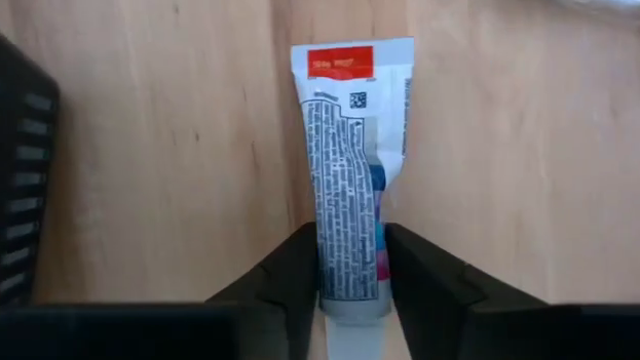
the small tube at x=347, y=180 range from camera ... 0.091 m
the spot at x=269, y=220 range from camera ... 0.111 m
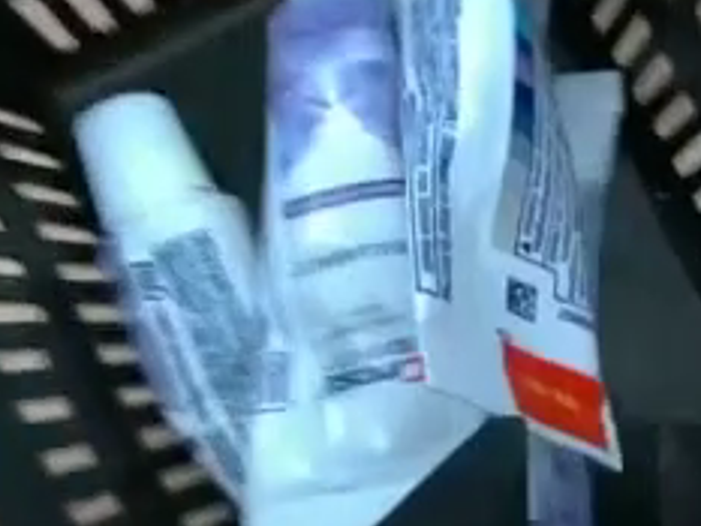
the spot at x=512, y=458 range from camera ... 0.093 m
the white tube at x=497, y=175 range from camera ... 0.126 m
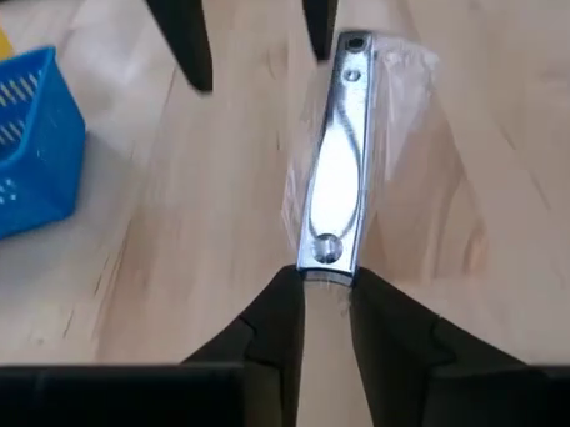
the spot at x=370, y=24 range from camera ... 0.296 m
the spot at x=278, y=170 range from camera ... 0.232 m
